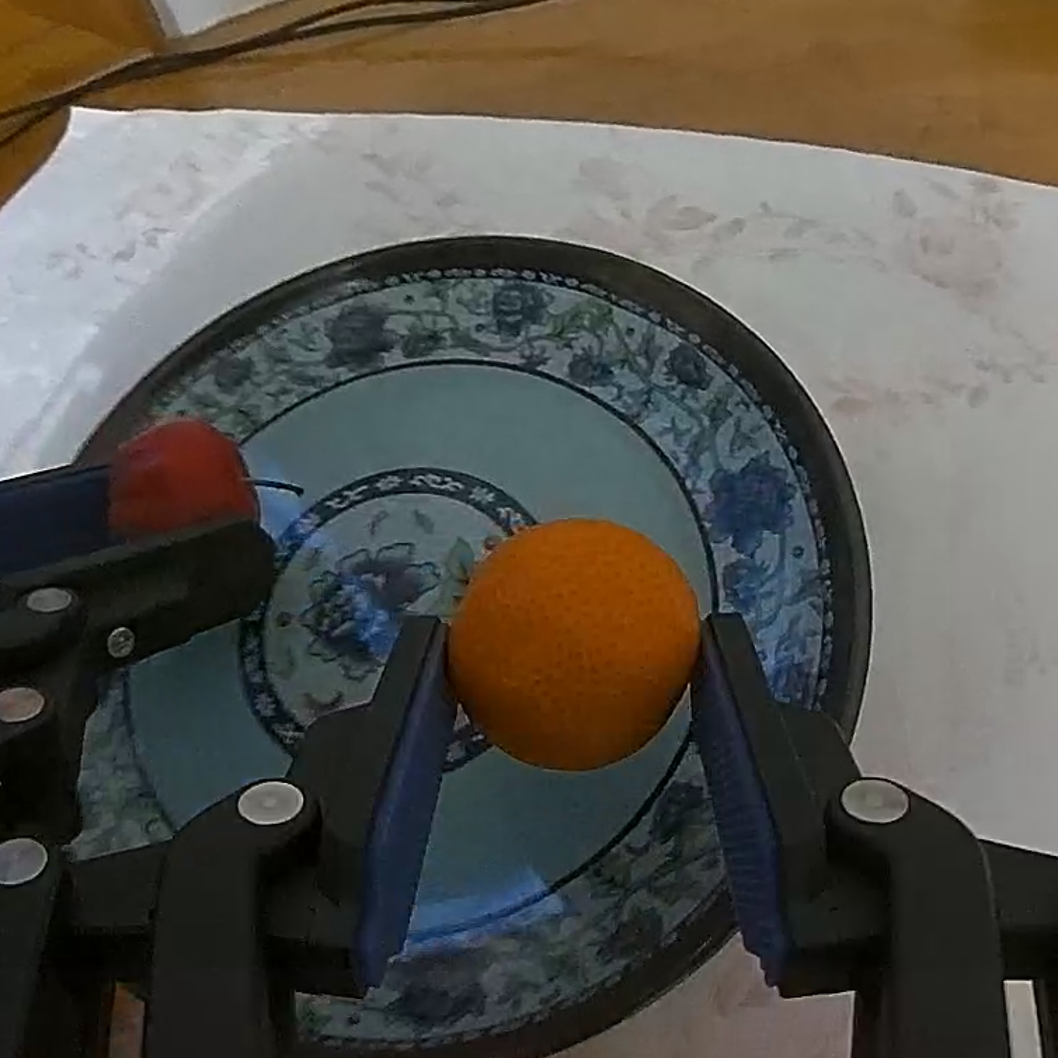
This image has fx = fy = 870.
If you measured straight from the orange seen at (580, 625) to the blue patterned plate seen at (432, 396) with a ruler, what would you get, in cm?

9.9

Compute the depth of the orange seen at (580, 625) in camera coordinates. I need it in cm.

10.4

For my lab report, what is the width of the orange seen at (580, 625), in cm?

3.1

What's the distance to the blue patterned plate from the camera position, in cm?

19.2

